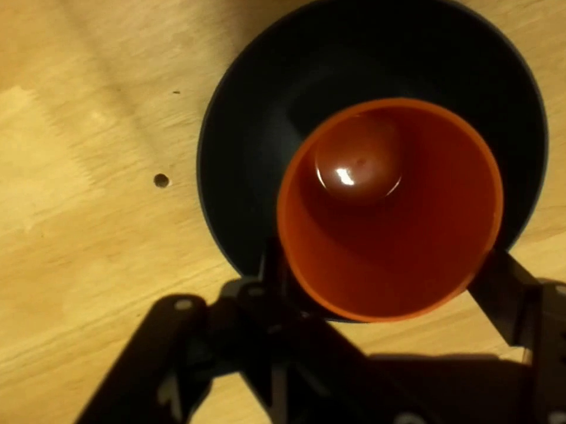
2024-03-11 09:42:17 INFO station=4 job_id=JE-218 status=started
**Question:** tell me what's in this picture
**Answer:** a black gripper is at an orange-red cup that sits in or over a round black dish on a light wooden surface.

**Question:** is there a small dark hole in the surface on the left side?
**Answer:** yes, there's a small dark round hole in the wood on the left.

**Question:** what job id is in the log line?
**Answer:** the job id is JE-218.

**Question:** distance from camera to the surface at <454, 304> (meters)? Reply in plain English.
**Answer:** Measured from the camera, the surface at <454, 304> is 0.317 m away.

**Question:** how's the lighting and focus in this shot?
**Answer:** the lighting is warm with a bright glare spot and dark shadows, and the focus is a bit soft.

